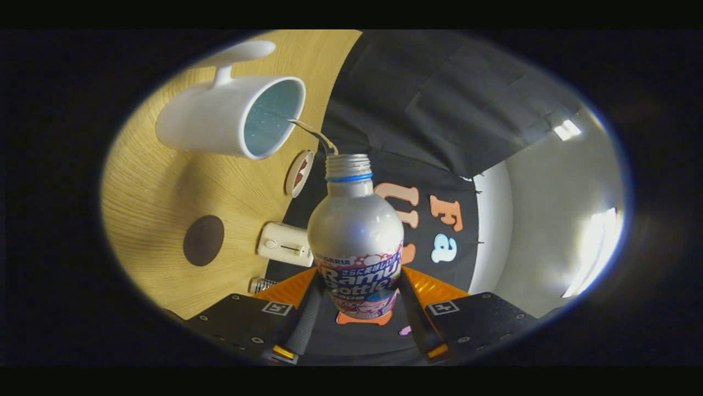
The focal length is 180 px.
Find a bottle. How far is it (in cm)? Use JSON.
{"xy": [355, 226], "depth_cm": 9.6}
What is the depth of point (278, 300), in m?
0.086
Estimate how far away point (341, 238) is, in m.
0.096
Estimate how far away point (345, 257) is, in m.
0.098
